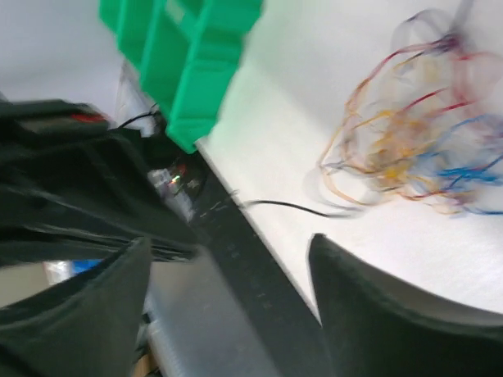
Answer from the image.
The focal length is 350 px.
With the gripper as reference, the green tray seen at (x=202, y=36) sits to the left.
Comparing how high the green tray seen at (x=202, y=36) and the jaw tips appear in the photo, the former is higher.
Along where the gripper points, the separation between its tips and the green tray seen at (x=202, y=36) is 330 mm.
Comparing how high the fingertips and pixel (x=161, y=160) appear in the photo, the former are lower.
